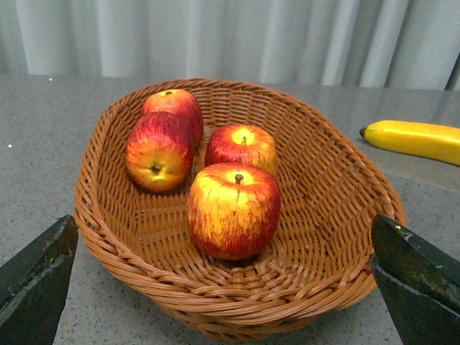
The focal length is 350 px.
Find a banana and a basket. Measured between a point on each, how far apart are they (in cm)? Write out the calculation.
Banana: at (444, 143), depth: about 41.7 cm
Basket: at (313, 271), depth: about 26.1 cm
Offset in the image plane: about 23.5 cm
Depth offset = 41.7 - 26.1 = 15.6 cm
Straight-line distance = sqrt(offset in the image plane^2 + depth offset^2) = sqrt(23.5^2 + 15.6^2) = 28.2 cm
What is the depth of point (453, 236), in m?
0.32
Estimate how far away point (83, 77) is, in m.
0.66
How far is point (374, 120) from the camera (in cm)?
53.5
